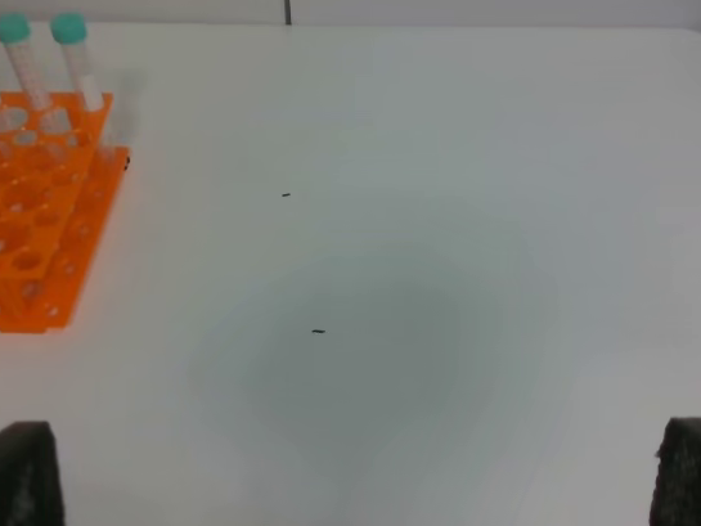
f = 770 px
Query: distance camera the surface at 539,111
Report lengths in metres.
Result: 0.613 metres
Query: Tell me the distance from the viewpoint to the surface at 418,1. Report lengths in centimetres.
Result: 68.7 centimetres
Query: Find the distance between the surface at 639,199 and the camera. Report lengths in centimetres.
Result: 54.0 centimetres
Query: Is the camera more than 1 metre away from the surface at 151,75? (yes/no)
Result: No
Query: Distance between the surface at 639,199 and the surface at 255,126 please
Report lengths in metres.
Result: 0.288 metres
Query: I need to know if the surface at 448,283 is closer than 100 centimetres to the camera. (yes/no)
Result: Yes
